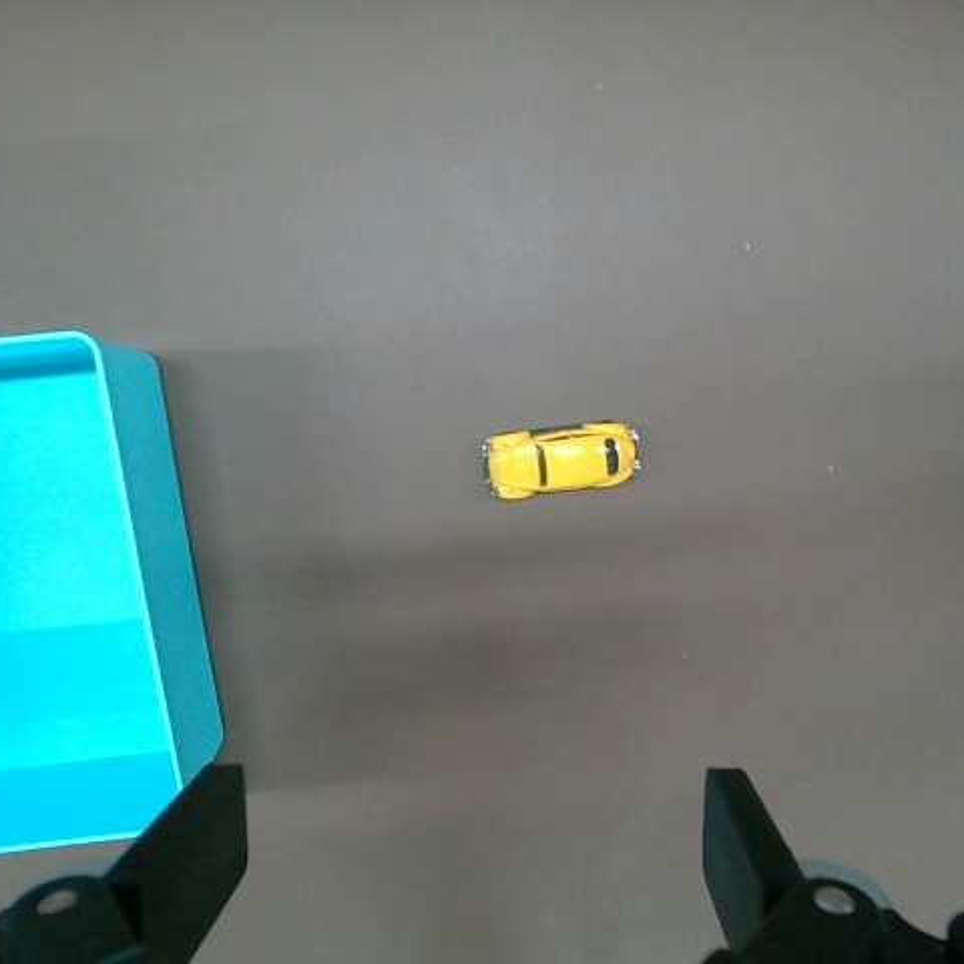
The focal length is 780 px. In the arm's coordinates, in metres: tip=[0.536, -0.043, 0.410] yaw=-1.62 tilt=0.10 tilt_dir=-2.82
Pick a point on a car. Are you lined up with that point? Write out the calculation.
Car: pixel (563, 462)
Where the gripper would land: (493, 477)
Offset right in the picture: about 0.049 m
Offset up in the picture: about 0.011 m
Picture right, in the arm's axes = (cos(yaw), sin(yaw)) = (cos(-1.62), sin(-1.62)) = (-0.049, -0.999)
Picture up, in the arm's axes = (-sin(yaw), cos(yaw)) = (0.999, -0.049)
Move = offset right * picture right + offset up * picture up = 0.049 * (-0.049, -0.999) + 0.011 * (0.999, -0.049) = (0.009, -0.049) m
New position = tip + move = (0.536, -0.043) + (0.009, -0.049) = (0.545, -0.092) m
Length of the move = sqrt(0.009^2 + (-0.049)^2) = 0.050 m
Lined up (within 0.02 m)? 0.050 >= 0.02, so no
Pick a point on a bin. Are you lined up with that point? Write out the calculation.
Bin: pixel (171, 581)
Where the gripper would land: (493, 477)
Offset right in the picture: about -0.217 m
Offset up in the picture: about -0.058 m
Picture right, in the arm's axes = (cos(yaw), sin(yaw)) = (cos(-1.62), sin(-1.62)) = (-0.049, -0.999)
Picture up, in the arm's axes = (-sin(yaw), cos(yaw)) = (0.999, -0.049)
Move = offset right * picture right + offset up * picture up = -0.217 * (-0.049, -0.999) + (-0.058) * (0.999, -0.049) = (-0.047, 0.220) m
New position = tip + move = (0.536, -0.043) + (-0.047, 0.220) = (0.489, 0.177) m
Length of the move = sqrt((-0.047)^2 + 0.220^2) = 0.225 m
Lined up (within 0.02 m)? 0.225 >= 0.02, so no
